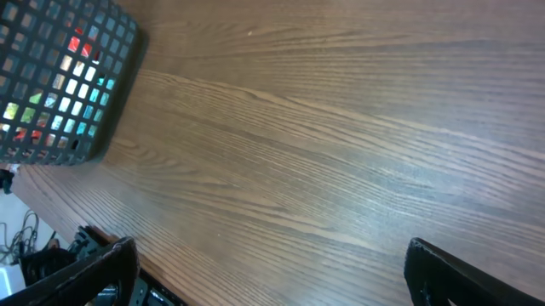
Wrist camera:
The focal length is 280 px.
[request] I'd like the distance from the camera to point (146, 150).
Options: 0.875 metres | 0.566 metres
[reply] 0.566 metres
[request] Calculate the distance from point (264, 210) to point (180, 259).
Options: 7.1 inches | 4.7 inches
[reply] 7.1 inches
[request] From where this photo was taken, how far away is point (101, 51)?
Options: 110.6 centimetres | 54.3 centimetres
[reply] 54.3 centimetres
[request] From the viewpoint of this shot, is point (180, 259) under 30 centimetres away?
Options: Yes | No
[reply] No
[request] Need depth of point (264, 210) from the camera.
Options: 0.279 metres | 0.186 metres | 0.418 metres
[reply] 0.418 metres
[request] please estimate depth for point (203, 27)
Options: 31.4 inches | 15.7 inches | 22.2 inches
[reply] 22.2 inches
